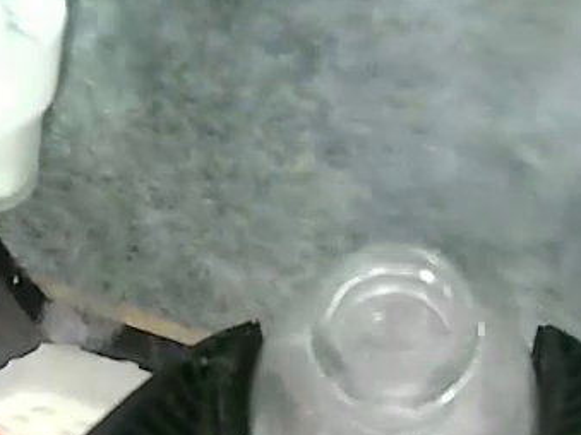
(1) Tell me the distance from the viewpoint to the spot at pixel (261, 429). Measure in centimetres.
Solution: 12.4
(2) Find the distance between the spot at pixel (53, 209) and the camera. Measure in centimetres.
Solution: 16.5
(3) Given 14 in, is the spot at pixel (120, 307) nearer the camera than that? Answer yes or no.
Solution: yes
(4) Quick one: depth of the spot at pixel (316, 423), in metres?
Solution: 0.118
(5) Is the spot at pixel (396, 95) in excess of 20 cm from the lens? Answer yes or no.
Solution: no
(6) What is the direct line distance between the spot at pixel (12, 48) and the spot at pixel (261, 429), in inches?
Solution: 2.7
